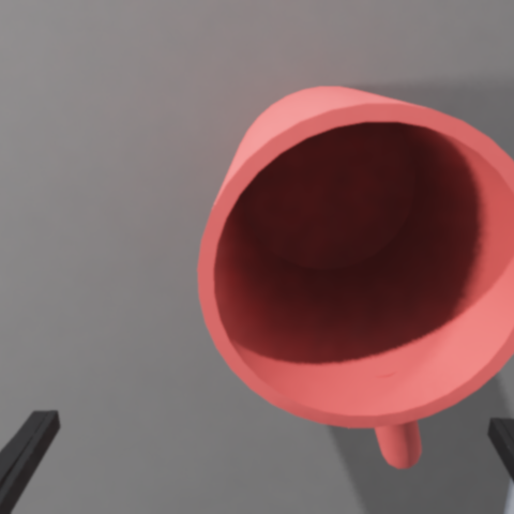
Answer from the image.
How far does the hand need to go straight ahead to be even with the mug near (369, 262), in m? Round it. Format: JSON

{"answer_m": 0.08}

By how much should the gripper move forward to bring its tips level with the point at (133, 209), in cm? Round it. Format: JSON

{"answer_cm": 9}

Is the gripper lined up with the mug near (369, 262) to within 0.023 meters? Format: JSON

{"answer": false}

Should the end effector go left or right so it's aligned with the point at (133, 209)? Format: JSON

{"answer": "left"}

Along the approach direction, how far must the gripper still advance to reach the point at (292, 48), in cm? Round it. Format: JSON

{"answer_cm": 9}

